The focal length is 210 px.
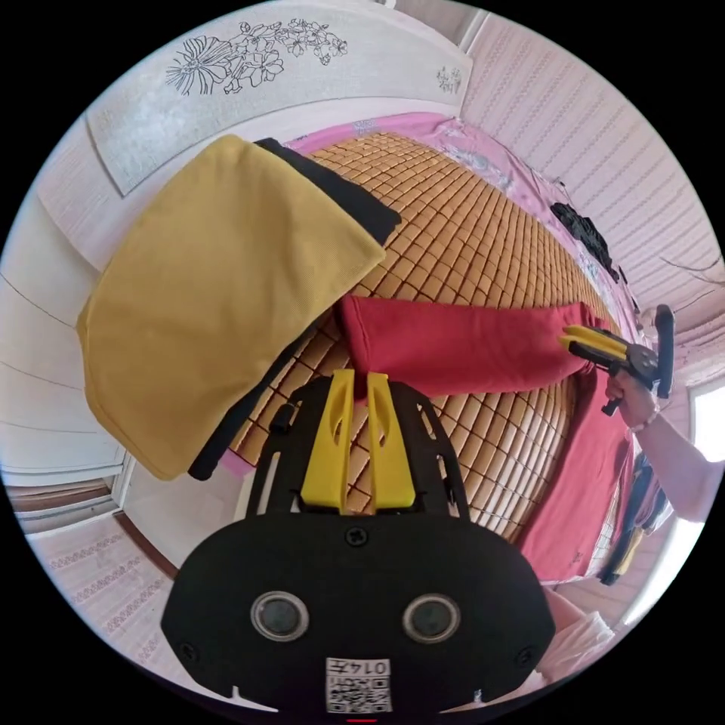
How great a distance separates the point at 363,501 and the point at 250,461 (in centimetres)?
11.6

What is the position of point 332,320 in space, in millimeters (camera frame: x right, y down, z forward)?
(-33, -51, 217)

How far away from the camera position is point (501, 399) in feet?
0.793

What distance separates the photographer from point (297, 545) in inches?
1.65

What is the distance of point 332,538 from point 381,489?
0.077ft

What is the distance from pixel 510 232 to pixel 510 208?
0.477 feet

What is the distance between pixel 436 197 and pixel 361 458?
17.47 inches

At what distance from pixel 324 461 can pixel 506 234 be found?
50.7 centimetres

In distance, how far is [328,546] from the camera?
0.042 meters

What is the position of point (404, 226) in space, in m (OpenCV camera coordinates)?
(0.059, -0.209, 0.268)

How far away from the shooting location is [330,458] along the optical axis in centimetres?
7.2

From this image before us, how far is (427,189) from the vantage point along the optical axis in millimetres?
309

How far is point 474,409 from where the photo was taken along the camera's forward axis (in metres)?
0.233

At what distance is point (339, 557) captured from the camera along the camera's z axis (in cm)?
4.0

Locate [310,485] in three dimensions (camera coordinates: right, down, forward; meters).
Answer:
(-0.018, 0.039, 0.063)

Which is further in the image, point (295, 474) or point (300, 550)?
point (295, 474)

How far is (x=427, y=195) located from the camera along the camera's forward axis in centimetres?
30.0

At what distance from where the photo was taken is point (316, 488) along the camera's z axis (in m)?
0.062
